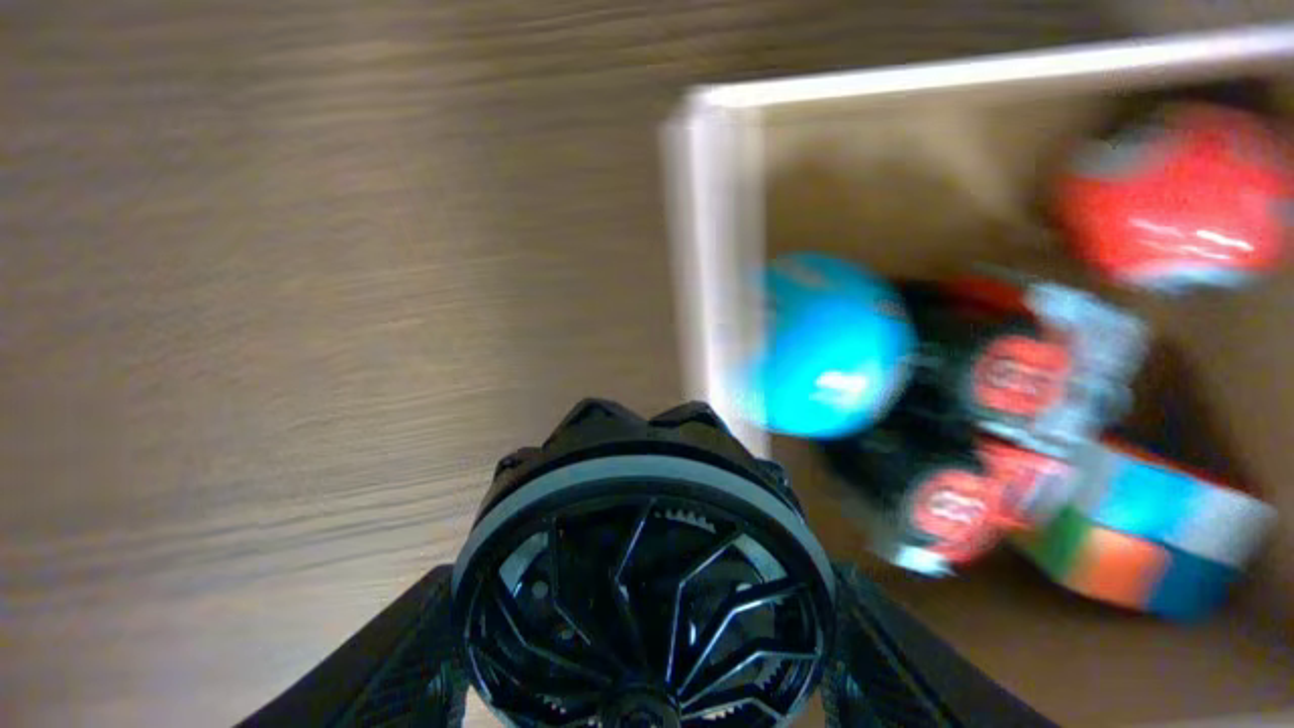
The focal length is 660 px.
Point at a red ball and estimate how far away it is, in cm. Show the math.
Location: (1175, 189)
Opposite edges: (1176, 104), (1176, 290)
Size in pixels = 290 - 104 = 186 px
Real size ≈ 5.4 cm
Distance from the camera = focal length × real size / size in pixels = 660 × 5.4 / 186 = 19.2 cm
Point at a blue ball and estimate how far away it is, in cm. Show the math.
Location: (823, 377)
Opposite edges: (810, 435), (851, 264)
Size in pixels = √((851 - 810)² + (435 - 264)²) = 176 px
Real size ≈ 5.2 cm
Distance from the camera = focal length × real size / size in pixels = 660 × 5.2 / 176 = 19.5 cm
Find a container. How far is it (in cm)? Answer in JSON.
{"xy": [882, 164], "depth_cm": 22.9}
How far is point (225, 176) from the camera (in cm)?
22.5
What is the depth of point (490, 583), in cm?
8.7
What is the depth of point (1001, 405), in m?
0.19
